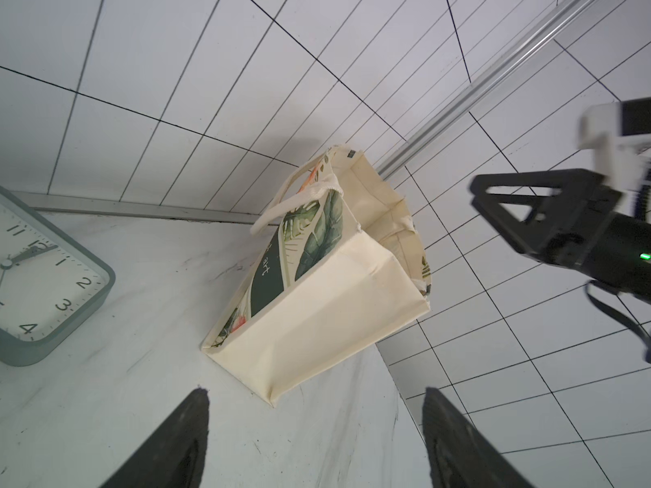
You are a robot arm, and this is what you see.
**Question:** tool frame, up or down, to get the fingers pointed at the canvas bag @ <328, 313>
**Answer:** down

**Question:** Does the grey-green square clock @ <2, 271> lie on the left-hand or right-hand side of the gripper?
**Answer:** left

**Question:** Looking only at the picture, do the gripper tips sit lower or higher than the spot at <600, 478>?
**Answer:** higher

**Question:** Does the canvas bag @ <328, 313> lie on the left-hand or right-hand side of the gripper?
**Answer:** right

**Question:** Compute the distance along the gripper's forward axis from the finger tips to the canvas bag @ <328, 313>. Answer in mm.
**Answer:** 185mm

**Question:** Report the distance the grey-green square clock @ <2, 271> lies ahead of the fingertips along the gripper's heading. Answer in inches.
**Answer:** 5.5in

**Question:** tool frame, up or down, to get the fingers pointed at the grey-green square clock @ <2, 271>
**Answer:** down

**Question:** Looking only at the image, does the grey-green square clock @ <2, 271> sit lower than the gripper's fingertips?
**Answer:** no

